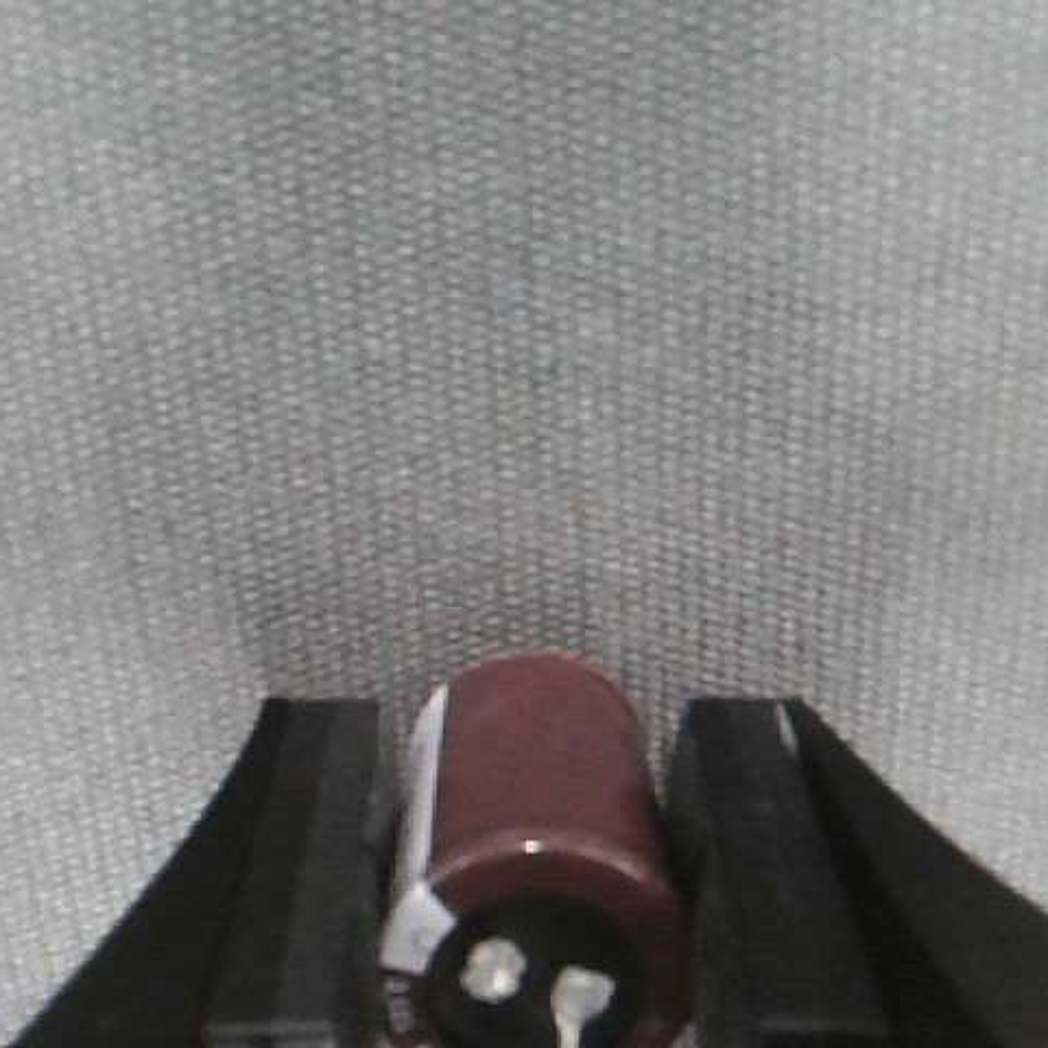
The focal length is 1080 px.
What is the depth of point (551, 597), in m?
0.126
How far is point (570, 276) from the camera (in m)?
0.116
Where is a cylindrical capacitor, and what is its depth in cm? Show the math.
Position in the image: (536, 933)
Opposite edges: (400, 849), (664, 849)
Size in the image = 664 - 400 = 264 px
Real size ≈ 2.4 cm
Distance = focal length · real size / size in the image = 1080 · 2.4 / 264 = 9.8 cm
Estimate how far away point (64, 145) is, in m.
0.112
